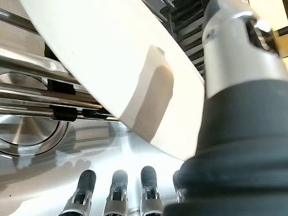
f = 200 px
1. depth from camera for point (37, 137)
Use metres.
approximately 0.277 m
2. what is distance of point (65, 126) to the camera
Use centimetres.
approximately 30.5 cm
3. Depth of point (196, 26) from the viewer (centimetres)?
approximately 31.8 cm
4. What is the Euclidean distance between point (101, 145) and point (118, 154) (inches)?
approximately 1.6 in
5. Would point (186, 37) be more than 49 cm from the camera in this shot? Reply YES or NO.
NO
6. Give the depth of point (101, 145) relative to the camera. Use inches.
approximately 13.7 in
